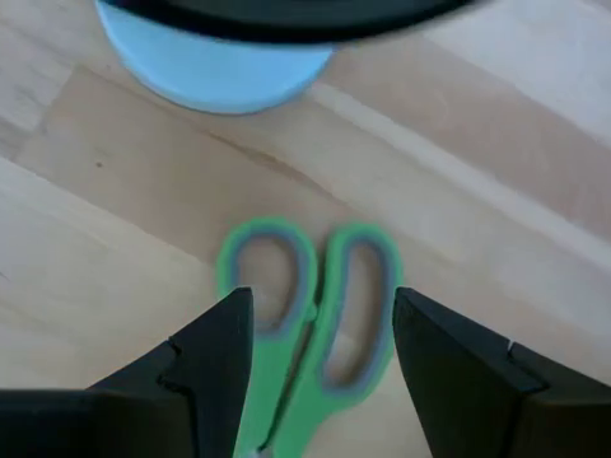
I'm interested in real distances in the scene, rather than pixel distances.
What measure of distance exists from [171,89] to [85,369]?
0.365 feet

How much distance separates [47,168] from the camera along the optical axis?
5.92 inches

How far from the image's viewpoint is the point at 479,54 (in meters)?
0.21

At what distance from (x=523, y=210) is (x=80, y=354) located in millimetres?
201

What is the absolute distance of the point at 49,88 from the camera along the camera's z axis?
0.506 ft

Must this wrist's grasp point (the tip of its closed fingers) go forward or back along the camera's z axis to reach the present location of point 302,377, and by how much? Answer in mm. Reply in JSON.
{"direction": "forward", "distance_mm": 49}

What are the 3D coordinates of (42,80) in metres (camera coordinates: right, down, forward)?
(-0.103, -0.058, 0.154)

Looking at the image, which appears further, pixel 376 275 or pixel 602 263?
pixel 602 263

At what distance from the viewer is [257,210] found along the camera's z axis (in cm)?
16.9

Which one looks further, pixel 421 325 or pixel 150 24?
pixel 150 24

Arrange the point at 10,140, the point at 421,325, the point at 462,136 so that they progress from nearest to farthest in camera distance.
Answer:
the point at 421,325 < the point at 10,140 < the point at 462,136

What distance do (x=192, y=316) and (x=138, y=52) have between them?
0.10 m

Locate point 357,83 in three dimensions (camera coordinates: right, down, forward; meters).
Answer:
(0.023, -0.066, 0.188)

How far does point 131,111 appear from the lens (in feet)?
0.53

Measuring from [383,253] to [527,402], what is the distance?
12.4cm

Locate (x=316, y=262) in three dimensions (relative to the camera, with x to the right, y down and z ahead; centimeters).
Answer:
(0.4, 1.4, 16.9)

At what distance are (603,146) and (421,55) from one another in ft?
0.35

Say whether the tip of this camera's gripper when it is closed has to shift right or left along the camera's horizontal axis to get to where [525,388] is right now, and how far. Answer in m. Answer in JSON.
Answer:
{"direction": "right", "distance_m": 0.028}

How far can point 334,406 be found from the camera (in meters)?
0.16

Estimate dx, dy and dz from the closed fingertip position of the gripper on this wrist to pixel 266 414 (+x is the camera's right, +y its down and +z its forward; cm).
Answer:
(-1.7, 4.9, 4.3)

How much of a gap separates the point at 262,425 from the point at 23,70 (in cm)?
16.5

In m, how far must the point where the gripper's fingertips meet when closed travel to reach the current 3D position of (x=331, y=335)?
0.06

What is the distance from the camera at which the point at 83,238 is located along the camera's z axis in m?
0.15

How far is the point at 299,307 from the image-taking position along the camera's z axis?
0.537ft

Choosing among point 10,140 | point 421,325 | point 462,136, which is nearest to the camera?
point 421,325

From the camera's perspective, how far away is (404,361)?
0.09m

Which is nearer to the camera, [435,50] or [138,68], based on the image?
[138,68]
